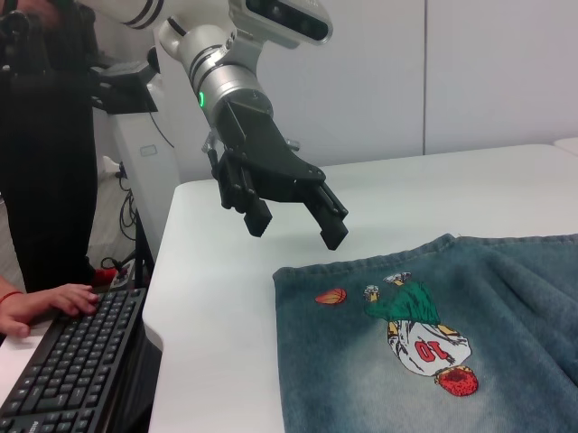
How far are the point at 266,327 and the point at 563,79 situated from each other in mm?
654

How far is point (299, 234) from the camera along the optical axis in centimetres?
63.0

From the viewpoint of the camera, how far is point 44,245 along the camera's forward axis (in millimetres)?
1350

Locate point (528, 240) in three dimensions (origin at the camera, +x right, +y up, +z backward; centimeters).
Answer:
(23.2, -2.3, -54.8)

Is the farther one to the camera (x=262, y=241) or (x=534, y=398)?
(x=262, y=241)

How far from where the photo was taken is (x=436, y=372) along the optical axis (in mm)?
379

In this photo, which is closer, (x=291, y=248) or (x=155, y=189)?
(x=291, y=248)

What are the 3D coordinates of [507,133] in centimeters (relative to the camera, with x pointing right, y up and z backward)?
(33.6, 13.4, -87.3)

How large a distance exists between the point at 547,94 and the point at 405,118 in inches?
8.72

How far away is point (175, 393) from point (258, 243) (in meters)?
0.251

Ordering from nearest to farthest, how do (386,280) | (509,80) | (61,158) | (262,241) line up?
(386,280)
(262,241)
(509,80)
(61,158)

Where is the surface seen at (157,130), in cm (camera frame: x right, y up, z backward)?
(-40.1, 25.6, -160.2)

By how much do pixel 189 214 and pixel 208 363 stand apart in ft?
1.106

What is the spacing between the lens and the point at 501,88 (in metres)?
0.843

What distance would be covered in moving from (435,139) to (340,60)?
7.78 inches

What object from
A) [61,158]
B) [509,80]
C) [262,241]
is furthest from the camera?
[61,158]

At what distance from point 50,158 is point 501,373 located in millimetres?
1168

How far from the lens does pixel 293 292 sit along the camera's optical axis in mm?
499

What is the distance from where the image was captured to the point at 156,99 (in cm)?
161.7

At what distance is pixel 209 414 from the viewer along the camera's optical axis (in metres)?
0.366

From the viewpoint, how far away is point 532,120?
0.867 metres

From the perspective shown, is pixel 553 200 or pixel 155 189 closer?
pixel 553 200

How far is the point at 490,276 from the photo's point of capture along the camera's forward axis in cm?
47.9
